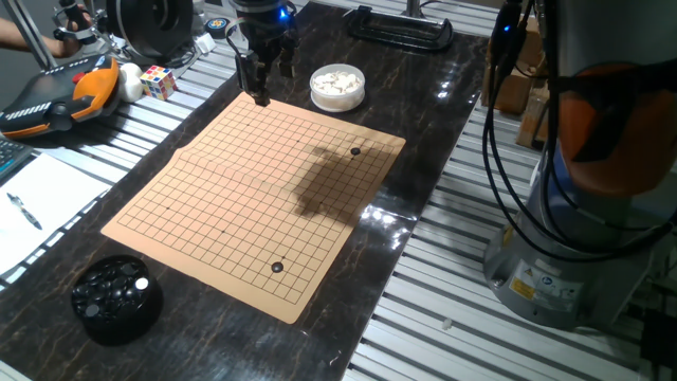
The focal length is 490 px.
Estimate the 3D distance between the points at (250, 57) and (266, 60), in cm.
4.1
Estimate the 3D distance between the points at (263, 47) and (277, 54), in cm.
4.5
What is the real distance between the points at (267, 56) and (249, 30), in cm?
5.1
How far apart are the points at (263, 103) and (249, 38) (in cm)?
11.0
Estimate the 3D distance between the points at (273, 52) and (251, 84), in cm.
6.3
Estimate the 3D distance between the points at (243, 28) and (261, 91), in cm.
10.3
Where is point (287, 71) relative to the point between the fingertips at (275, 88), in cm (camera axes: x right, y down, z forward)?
1.8, -3.4, 1.8
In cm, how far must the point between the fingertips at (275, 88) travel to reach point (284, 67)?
4.5
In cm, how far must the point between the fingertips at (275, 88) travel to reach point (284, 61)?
4.9
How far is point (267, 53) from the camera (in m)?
0.756
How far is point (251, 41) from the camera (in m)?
0.734
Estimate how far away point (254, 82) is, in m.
0.750
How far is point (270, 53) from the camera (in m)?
0.754
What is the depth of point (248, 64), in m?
0.724
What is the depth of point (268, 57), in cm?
75.6
